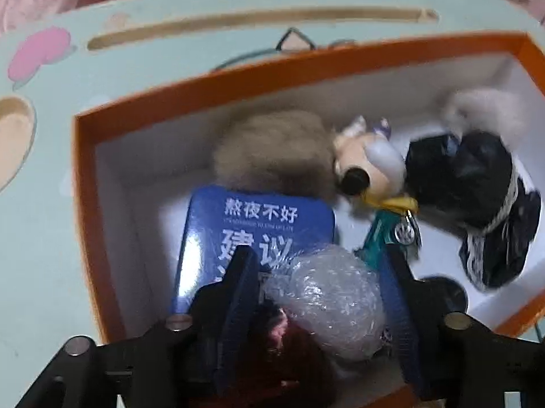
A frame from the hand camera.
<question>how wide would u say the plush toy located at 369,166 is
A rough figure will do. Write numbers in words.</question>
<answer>Three centimetres.</answer>
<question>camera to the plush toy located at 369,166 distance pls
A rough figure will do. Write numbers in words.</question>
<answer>Fifteen centimetres.</answer>
